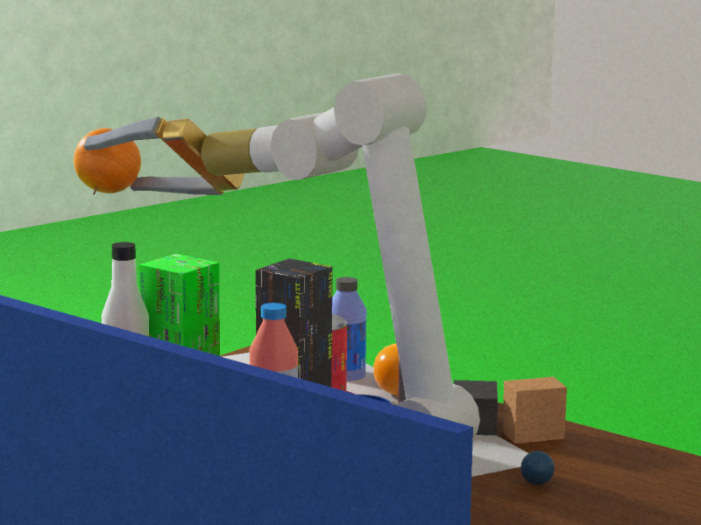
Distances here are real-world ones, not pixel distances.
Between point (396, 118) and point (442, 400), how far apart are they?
0.287 metres

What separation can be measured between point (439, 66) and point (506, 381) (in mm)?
5199

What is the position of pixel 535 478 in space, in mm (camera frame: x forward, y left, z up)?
(2083, -217, -252)

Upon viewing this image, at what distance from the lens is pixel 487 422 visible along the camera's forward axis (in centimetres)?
225.5

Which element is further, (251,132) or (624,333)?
(624,333)

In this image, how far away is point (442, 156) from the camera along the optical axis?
24.353 ft

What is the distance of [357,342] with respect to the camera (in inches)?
96.55

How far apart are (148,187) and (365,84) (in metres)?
0.414

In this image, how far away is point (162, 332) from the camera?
2.288 m

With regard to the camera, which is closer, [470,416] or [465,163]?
[470,416]

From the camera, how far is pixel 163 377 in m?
1.594

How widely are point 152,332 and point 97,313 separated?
2.873m

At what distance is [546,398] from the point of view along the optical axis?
2.229 meters

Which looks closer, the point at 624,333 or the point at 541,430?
the point at 541,430

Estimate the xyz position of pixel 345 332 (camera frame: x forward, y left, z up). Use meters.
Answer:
(2.356, 0.006, -0.093)

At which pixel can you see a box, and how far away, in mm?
(534, 409), 2228 mm

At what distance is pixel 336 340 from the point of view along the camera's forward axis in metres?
2.341

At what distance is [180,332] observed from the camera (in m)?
2.269
